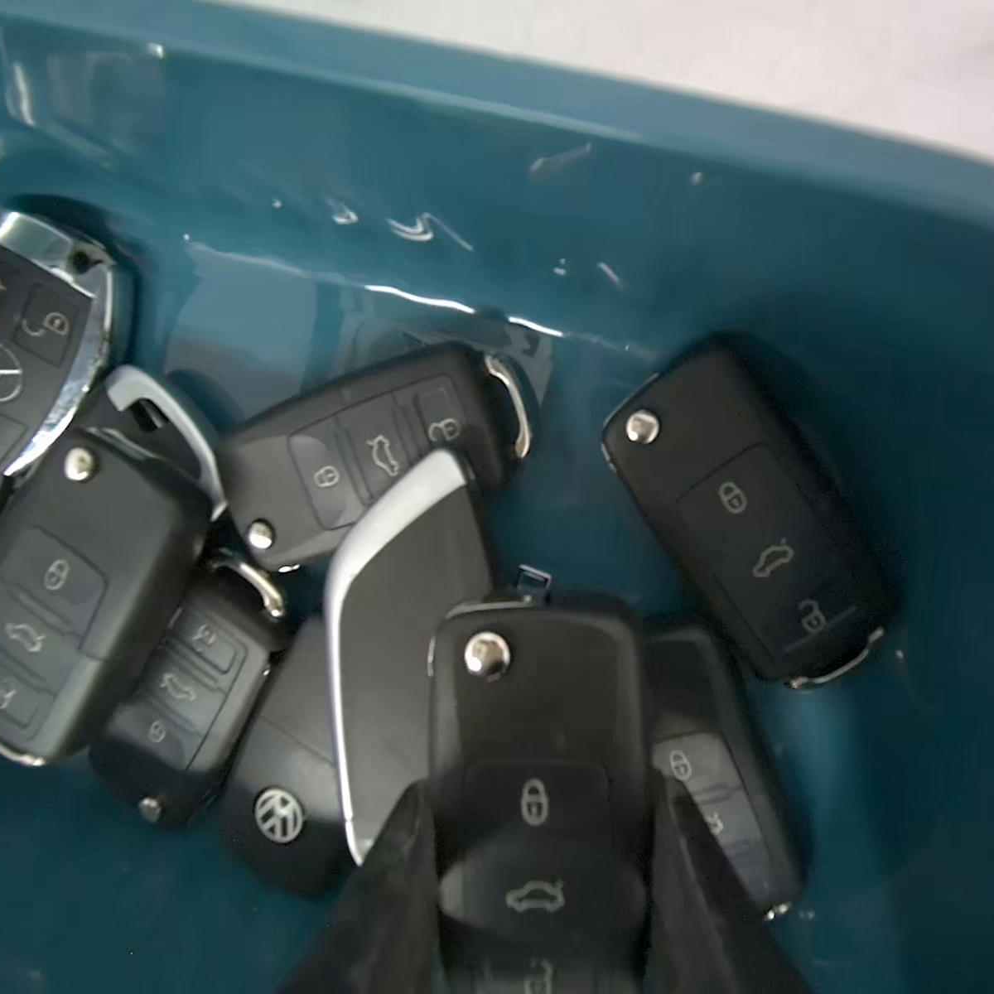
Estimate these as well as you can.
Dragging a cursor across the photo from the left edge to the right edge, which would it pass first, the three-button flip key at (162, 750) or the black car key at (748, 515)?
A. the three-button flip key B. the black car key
A.
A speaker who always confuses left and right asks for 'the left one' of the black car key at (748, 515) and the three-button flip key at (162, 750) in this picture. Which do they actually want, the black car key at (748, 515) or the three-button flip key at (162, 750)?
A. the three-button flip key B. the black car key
B.
